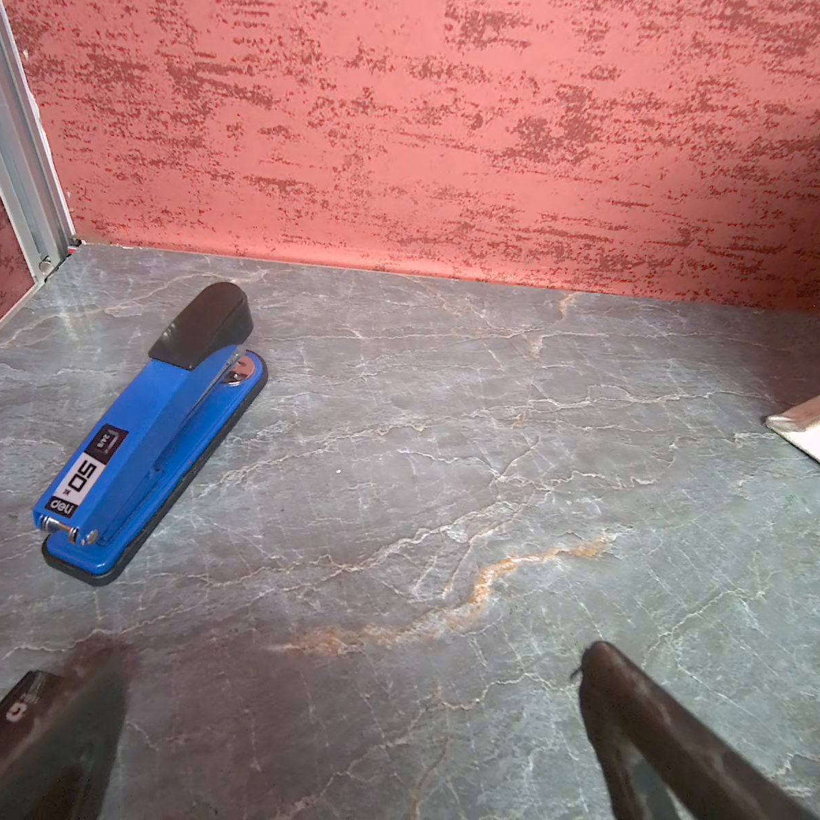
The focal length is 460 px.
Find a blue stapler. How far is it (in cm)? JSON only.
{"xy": [156, 433], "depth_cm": 21.0}
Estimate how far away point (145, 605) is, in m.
0.194
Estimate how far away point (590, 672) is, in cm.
9.2
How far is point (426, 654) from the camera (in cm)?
19.1
